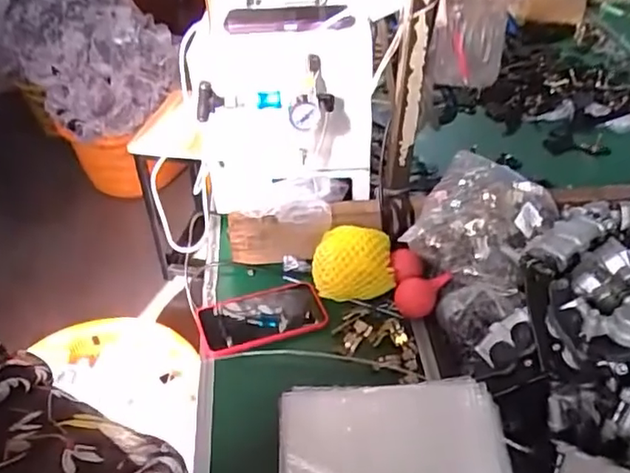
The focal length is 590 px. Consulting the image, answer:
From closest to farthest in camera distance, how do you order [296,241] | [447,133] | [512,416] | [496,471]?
1. [496,471]
2. [512,416]
3. [296,241]
4. [447,133]

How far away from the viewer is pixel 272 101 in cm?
73.7

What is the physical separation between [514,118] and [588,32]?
0.49 metres

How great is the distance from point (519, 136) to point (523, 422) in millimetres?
622

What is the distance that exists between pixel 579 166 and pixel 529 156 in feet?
0.28

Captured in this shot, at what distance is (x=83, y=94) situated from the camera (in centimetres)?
198.8

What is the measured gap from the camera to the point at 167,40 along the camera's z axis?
2.16m

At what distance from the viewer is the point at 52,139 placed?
2449 millimetres

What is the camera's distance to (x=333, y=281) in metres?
0.74

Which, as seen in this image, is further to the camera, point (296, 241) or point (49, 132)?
point (49, 132)

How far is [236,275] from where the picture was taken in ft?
2.71

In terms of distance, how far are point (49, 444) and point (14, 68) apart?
2.48m

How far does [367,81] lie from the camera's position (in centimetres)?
75.2

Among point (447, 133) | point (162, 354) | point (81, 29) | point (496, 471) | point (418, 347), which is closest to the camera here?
point (496, 471)

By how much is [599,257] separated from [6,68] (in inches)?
97.46

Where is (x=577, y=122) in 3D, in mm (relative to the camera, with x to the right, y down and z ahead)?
(476, -207, 1099)

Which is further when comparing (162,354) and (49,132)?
(49,132)

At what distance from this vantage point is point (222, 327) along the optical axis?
1.03 meters

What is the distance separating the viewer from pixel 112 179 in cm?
209.8

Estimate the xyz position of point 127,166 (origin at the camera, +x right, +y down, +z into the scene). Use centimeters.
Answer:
(-64.7, -23.9, 200.2)

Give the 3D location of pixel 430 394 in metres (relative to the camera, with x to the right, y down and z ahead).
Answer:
(0.119, 0.163, 0.612)

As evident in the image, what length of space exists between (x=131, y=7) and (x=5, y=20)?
2.403 ft

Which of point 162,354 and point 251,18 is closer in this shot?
point 251,18
